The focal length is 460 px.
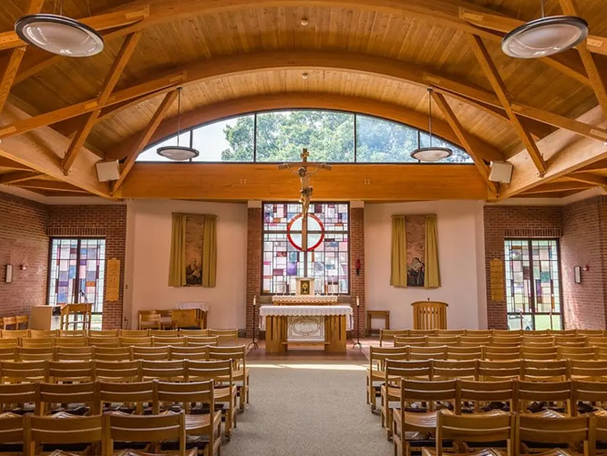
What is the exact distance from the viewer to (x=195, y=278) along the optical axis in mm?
11765

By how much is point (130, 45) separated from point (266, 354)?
19.4 feet

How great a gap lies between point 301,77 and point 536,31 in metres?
6.56

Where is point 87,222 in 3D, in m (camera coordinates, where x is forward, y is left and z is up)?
(11.13, 5.22, 0.12)

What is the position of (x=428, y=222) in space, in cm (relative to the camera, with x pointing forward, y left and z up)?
(1184, -327, 15)

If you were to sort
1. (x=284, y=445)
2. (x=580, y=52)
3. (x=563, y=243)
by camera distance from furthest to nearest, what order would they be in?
(x=563, y=243)
(x=580, y=52)
(x=284, y=445)

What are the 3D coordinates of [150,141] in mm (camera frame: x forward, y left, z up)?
(10326, 3426, 1943)

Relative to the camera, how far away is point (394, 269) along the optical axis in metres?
11.9

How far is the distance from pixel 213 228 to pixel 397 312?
17.4ft

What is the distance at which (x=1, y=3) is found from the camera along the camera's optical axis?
534 centimetres

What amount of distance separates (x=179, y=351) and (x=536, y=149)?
6269mm

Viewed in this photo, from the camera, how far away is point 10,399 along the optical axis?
344cm

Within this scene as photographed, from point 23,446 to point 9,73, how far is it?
4372 millimetres

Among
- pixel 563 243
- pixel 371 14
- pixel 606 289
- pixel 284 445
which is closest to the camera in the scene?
pixel 284 445

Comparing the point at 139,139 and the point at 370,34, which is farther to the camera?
the point at 139,139

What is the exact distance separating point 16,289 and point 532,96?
423 inches

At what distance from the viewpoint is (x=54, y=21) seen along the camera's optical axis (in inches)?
141

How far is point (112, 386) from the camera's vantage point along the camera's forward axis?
342 centimetres

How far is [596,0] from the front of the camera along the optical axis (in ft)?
17.3

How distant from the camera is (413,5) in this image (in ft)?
19.6

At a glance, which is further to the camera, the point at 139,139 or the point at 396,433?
the point at 139,139

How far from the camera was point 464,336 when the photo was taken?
6506mm

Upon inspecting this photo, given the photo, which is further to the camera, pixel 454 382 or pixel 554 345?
pixel 554 345
